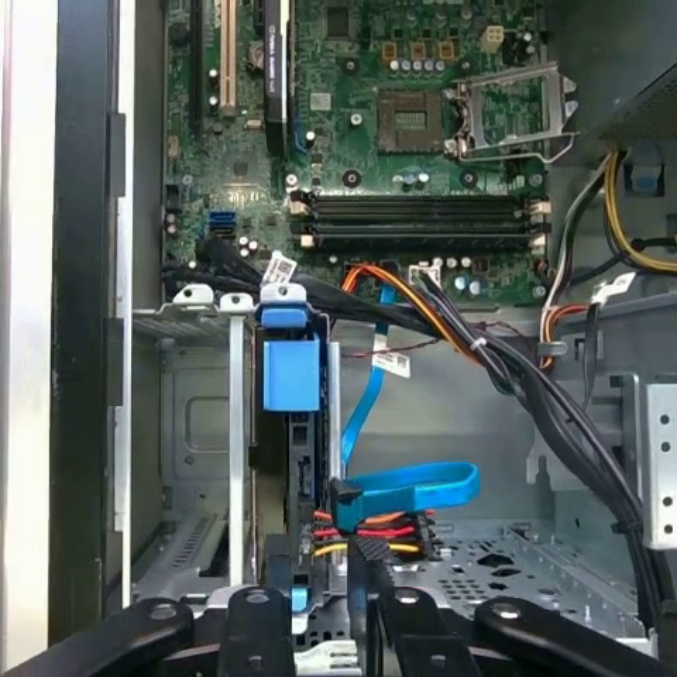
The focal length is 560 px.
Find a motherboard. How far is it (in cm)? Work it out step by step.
Position in the image: (343, 133)
Endpoints: (167, 146), (540, 153)
Apparent size = √((540 - 167)² + (153 - 146)²) = 373 px
Real size ≈ 23.5 cm
Distance = focal length × real size / apparent size = 560 × 23.5 / 373 = 35.3 cm
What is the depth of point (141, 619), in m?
0.100
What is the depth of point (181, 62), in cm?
36.1
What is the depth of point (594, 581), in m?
0.270
